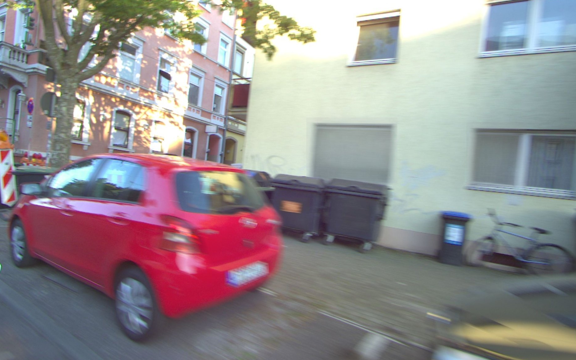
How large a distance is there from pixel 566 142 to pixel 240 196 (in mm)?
6900

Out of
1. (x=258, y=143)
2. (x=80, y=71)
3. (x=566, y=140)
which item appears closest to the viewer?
(x=566, y=140)

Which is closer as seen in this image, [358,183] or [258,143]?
[358,183]

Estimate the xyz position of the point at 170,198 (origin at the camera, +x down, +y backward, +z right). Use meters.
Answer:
(0.15, -2.54, -0.98)

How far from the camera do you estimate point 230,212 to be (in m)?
2.77

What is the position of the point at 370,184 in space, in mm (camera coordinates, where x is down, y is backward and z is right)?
(104, -6654, 1790)

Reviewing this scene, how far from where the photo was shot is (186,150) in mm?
22400

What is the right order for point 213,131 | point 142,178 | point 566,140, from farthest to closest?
point 213,131, point 566,140, point 142,178

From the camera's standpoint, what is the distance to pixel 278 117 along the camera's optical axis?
29.3 feet

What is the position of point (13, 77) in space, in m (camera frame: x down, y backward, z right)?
(-4.56, -14.24, -12.68)

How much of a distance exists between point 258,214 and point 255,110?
675 centimetres

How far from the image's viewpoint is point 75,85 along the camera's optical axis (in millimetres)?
6844

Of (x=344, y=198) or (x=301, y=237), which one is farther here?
(x=301, y=237)

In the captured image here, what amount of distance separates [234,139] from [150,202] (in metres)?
24.5

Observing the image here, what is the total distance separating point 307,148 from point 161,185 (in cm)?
612

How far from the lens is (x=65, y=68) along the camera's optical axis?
22.0ft

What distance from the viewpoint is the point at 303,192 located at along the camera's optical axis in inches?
267

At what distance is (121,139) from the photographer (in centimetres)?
1811

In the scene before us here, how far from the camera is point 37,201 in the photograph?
3581 mm

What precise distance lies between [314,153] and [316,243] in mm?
2498

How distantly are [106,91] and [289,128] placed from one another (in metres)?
13.2

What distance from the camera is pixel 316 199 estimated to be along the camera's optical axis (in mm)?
6751

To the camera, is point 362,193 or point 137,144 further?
point 137,144
